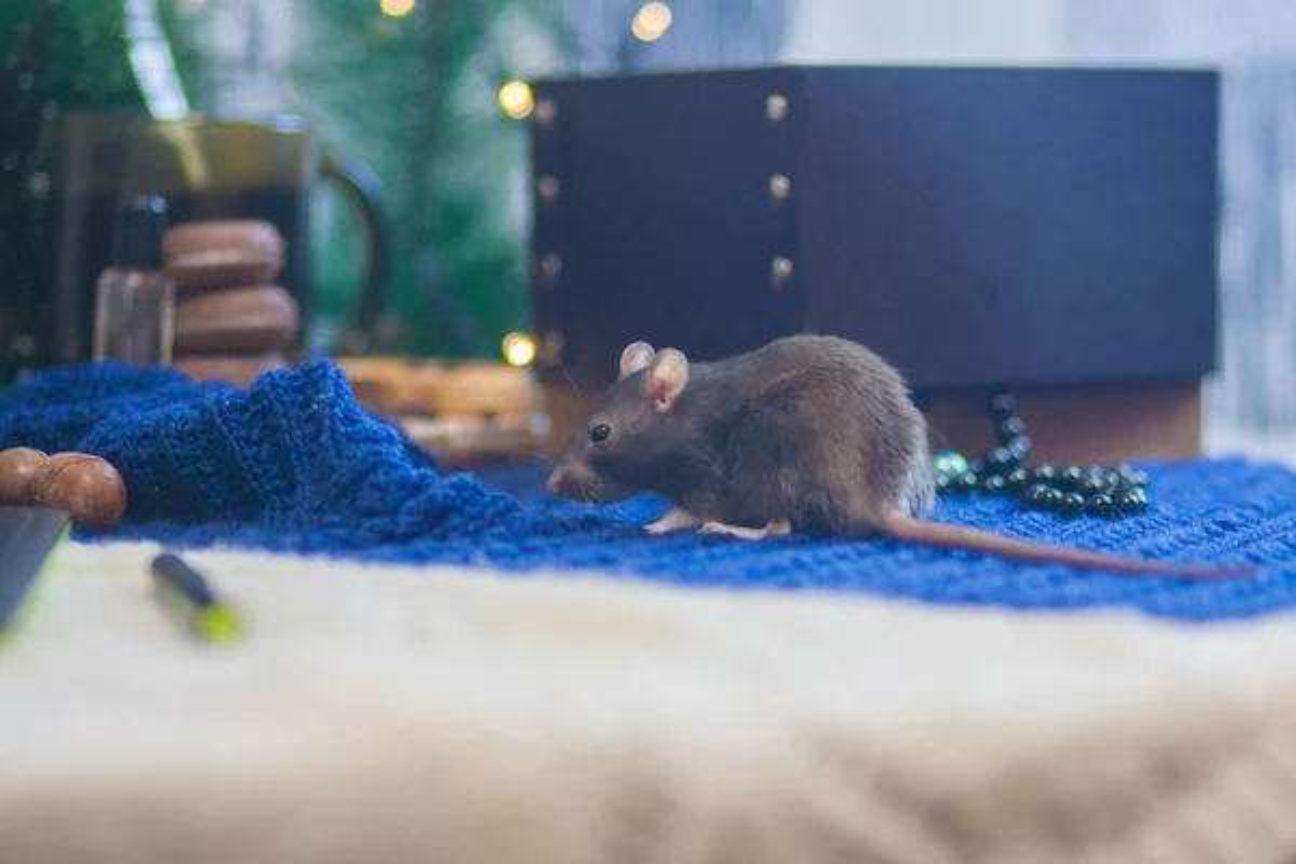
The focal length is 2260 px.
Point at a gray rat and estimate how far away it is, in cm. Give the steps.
Location: (783, 452)
Endpoints: (595, 413), (1217, 569)
Size in the image = √((1217 - 595)² + (569 - 413)²) = 641 px
Physical size ≈ 21.3 cm
Distance from the camera = focal length × physical size / size in the image = 2260 × 21.3 / 641 = 75.1 cm
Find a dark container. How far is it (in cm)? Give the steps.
Location: (882, 217)
Endpoints: (538, 210), (1212, 230)
Size in the image = √((1212 - 538)² + (230 - 210)²) = 674 px
Physical size ≈ 27.8 cm
Distance from the camera = focal length × physical size / size in the image = 2260 × 27.8 / 674 = 93.2 cm
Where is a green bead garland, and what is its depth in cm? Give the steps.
Location: (1040, 478)
Endpoints: (938, 452), (1145, 502)
Size in the image = √((1145 - 938)² + (502 - 452)²) = 213 px
Physical size ≈ 7.8 cm
Distance from the camera = focal length × physical size / size in the image = 2260 × 7.8 / 213 = 82.8 cm
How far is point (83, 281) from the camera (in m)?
0.97
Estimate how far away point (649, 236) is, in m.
0.93
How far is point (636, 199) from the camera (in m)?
0.94
